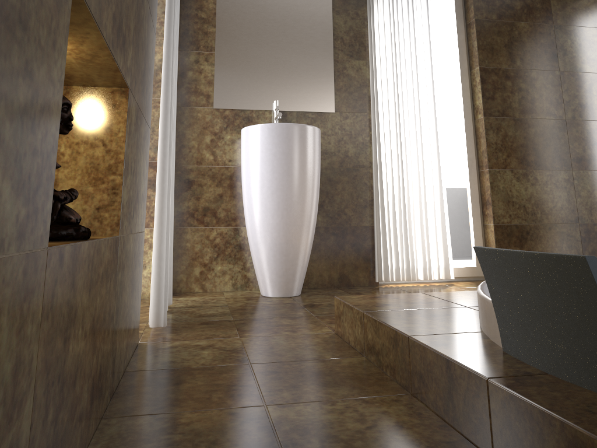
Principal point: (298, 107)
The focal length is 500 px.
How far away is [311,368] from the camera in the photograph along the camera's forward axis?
1350mm

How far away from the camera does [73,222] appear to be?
86cm

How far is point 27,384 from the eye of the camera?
552 mm

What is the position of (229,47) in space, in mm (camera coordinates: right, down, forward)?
(-437, -383, 3188)

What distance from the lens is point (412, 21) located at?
3.45 meters

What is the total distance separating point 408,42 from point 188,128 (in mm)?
1568

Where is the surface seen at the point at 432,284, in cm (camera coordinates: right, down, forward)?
(83, 109, 311)

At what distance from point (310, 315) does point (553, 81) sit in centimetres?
254

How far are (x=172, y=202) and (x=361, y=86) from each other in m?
1.50

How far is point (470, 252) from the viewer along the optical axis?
19.4 ft

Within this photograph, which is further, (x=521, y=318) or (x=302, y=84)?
(x=302, y=84)

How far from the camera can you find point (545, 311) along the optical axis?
0.86 metres

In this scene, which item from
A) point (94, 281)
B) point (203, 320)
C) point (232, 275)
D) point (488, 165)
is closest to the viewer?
point (94, 281)

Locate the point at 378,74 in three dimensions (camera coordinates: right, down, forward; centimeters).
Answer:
(53, -22, 333)

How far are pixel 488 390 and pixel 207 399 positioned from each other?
0.61 meters

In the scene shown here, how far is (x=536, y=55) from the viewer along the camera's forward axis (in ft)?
11.9

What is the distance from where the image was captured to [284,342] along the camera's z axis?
165cm

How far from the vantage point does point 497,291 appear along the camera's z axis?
1012 millimetres

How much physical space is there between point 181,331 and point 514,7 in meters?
3.13

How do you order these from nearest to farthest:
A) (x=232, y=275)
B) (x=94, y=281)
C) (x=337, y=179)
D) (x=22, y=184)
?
(x=22, y=184), (x=94, y=281), (x=232, y=275), (x=337, y=179)

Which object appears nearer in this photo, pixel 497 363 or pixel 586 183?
pixel 497 363

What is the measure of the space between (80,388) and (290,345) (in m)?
0.90

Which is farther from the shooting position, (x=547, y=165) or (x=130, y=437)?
(x=547, y=165)
